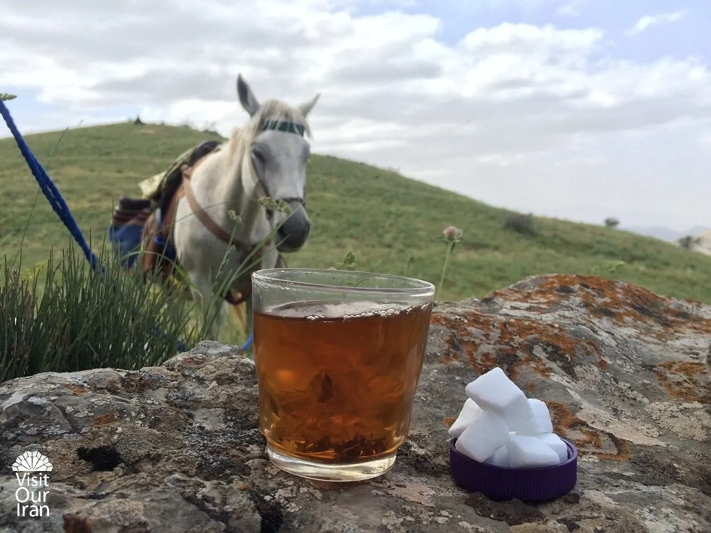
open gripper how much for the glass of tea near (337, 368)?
~7.8 centimeters
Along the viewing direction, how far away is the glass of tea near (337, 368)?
~31.1 centimeters
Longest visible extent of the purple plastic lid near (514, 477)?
~4.8 centimeters
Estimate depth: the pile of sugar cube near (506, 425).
~33.0 centimeters
